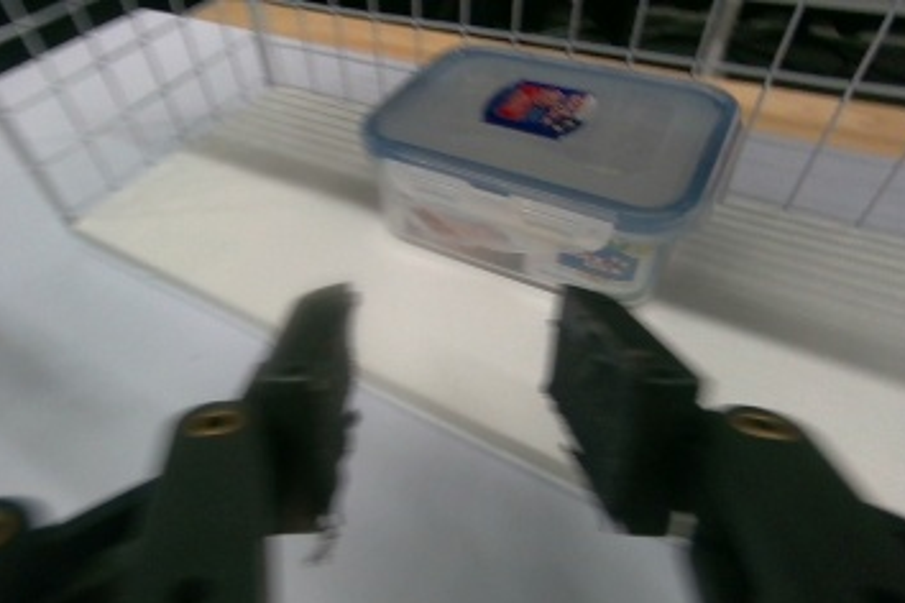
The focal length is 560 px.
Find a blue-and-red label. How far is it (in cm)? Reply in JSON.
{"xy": [543, 108], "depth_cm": 20.5}
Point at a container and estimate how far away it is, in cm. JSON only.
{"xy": [556, 164], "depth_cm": 18.3}
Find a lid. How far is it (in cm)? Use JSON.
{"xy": [607, 136], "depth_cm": 19.1}
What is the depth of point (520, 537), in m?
0.169
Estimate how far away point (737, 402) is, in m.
0.176
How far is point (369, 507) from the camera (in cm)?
17.9
